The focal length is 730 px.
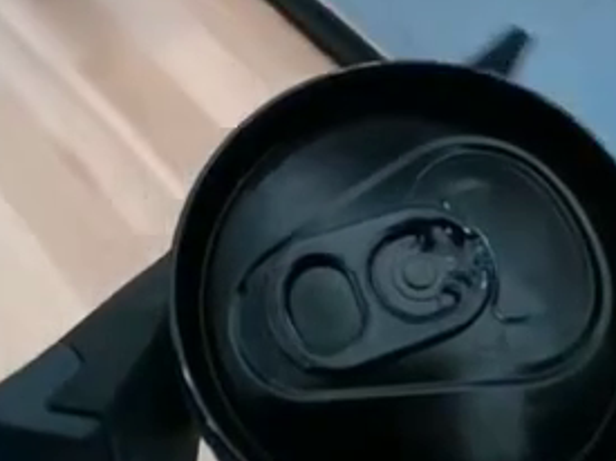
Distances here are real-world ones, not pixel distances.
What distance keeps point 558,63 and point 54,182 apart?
4.533ft

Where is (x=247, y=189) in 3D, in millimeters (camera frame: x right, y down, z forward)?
(-8, -5, 94)

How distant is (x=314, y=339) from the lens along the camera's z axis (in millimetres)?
87

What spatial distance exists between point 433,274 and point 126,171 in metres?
0.420

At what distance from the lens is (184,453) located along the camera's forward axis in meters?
0.098

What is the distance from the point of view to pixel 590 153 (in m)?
0.091

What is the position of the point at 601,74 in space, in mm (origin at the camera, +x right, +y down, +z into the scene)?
(661, -350, 1597)

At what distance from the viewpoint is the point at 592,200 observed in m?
0.091

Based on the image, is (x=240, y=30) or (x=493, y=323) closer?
(x=493, y=323)

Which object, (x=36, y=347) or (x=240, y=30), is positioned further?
(x=240, y=30)

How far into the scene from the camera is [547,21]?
165.1 centimetres

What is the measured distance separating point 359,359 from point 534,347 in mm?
21

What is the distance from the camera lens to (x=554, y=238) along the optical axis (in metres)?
0.090

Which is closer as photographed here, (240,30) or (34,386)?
(34,386)

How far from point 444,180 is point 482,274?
0.013 meters

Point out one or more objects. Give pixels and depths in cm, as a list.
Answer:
- can (420, 296): 8.7 cm

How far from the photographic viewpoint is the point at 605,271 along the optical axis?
8.8 centimetres

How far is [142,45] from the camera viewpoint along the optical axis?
525mm
